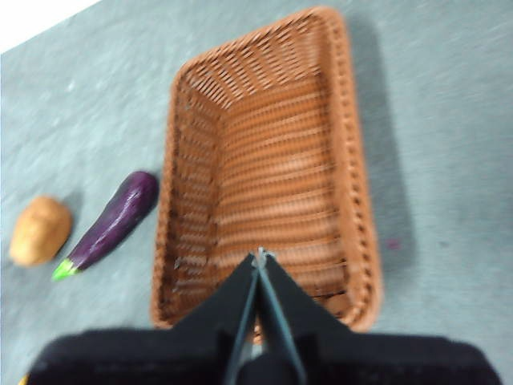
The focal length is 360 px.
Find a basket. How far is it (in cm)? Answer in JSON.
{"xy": [264, 160], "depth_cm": 36.0}
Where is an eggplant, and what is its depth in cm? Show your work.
Location: (111, 220)
Edge pixels: (66, 276), (155, 175)
Size in pixels = √((155 − 66)² + (276 − 175)²) = 135 px
Real size ≈ 16.6 cm
Distance from the camera = focal length × real size / size in pixels = 360 × 16.6 / 135 = 44.3 cm
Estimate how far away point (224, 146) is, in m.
0.389
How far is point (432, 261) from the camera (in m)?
0.282
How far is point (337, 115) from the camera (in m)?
0.290
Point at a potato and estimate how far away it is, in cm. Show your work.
Location: (41, 231)
Edge pixels: (18, 217), (60, 248)
Size in pixels = √((60 − 18)² + (248 − 217)²) = 52 px
Real size ≈ 6.4 cm
Distance from the camera = focal length × real size / size in pixels = 360 × 6.4 / 52 = 44.3 cm
